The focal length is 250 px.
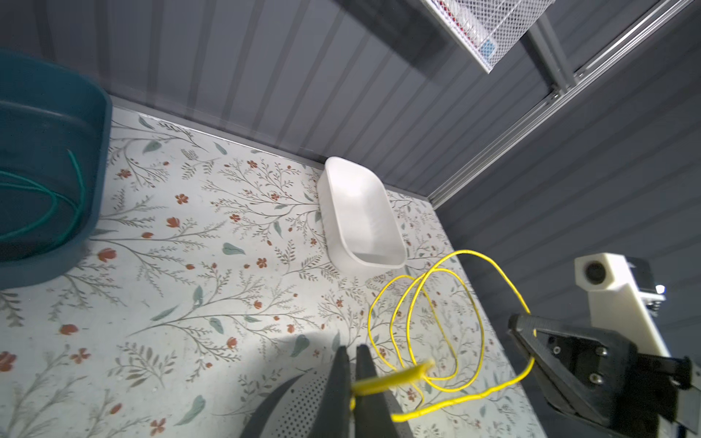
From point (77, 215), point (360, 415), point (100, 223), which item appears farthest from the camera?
point (100, 223)

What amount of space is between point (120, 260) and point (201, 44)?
0.314 metres

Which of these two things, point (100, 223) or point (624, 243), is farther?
point (624, 243)

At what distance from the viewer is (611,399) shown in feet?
0.586

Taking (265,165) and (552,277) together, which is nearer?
(265,165)

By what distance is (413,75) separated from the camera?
1.679 feet

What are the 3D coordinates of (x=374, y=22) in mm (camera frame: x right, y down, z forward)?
(39, -312, 417)

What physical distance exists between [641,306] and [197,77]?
61.6 centimetres

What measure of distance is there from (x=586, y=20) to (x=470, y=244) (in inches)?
21.81

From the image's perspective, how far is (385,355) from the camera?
416 mm

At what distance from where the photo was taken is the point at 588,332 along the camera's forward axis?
0.198 m

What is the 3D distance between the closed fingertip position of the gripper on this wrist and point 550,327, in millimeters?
203

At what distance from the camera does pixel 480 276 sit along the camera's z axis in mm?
760

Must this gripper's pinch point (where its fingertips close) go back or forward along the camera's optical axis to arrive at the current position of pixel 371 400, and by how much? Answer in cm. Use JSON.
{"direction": "back", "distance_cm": 2.7}

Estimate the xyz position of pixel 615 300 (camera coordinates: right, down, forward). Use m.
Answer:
(0.237, 0.068, 0.220)

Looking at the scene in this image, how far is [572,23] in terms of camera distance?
509mm

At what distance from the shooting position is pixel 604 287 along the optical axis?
0.226m

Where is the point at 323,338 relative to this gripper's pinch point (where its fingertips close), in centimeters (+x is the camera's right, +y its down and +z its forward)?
(-4.1, 11.6, 27.4)

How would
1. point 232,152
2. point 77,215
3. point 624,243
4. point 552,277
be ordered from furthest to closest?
point 552,277 → point 624,243 → point 232,152 → point 77,215

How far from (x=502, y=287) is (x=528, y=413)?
0.900ft

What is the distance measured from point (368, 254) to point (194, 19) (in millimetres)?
464

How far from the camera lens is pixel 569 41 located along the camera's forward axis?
539 millimetres

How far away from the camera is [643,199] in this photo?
0.518 metres

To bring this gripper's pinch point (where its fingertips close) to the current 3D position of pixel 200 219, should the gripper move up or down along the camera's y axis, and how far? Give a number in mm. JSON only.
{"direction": "up", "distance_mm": 51}

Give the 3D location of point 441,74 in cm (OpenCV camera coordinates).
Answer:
(19.4, -29.0, 52.6)

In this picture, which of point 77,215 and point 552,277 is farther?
point 552,277

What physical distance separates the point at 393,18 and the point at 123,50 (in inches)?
16.58
